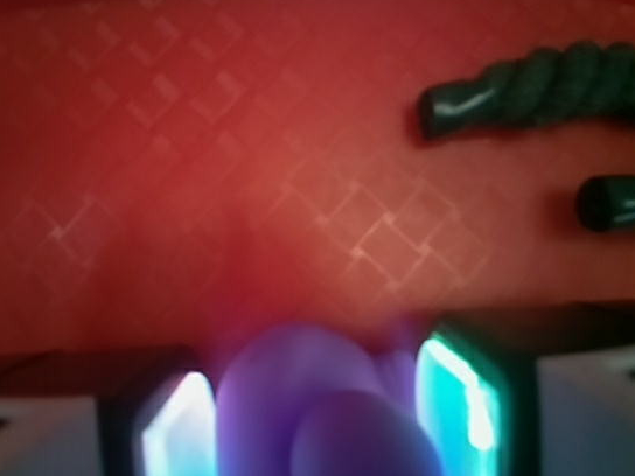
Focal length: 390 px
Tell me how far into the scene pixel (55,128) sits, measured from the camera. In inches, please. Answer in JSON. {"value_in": 2.6}
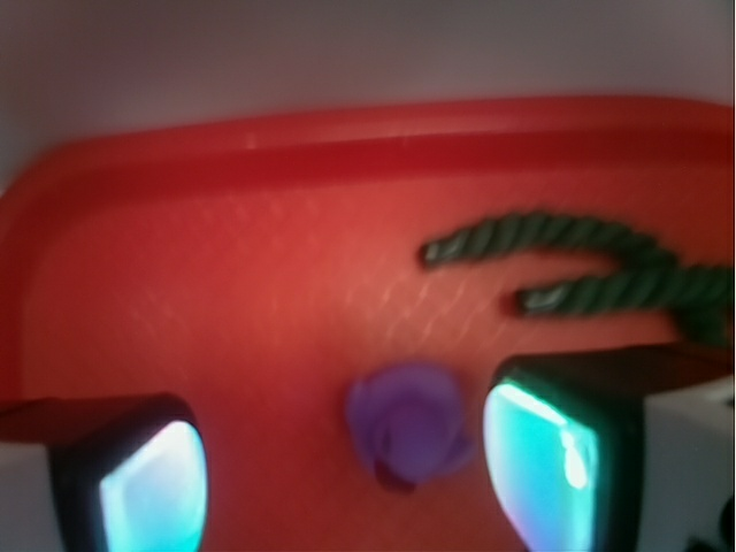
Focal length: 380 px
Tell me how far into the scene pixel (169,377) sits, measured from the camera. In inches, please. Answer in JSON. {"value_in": 4.4}
